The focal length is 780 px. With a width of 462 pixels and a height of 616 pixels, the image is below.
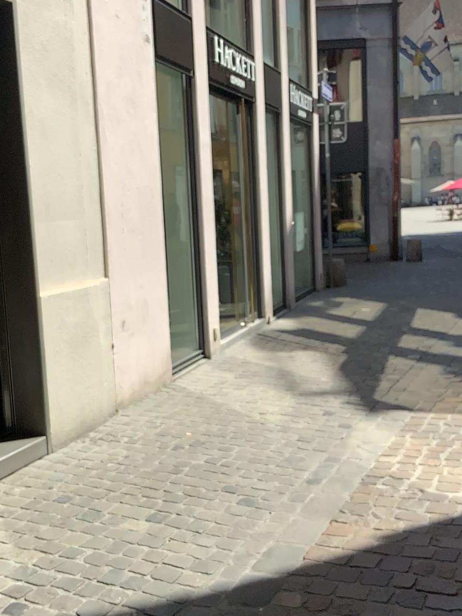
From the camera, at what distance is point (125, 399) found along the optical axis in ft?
16.1

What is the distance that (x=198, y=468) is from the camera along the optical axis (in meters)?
3.81

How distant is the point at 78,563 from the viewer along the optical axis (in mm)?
2939

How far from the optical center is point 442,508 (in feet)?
10.9

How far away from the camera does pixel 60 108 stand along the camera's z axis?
4401 mm

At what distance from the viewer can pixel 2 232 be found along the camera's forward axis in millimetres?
3977

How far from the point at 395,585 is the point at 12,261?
2.44 meters

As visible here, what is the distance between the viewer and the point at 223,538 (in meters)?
3.12

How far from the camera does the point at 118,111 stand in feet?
16.3

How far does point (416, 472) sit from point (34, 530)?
174 cm

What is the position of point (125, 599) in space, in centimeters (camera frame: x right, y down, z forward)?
(-36, 100, 269)

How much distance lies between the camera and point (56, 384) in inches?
171

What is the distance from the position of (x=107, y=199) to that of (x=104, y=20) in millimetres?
1097

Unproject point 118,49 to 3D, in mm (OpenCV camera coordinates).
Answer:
(-716, -1640, 4949)

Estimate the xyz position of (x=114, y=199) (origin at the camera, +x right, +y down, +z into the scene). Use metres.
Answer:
(-0.72, -0.67, 4.84)

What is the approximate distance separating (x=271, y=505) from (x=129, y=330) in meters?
1.87
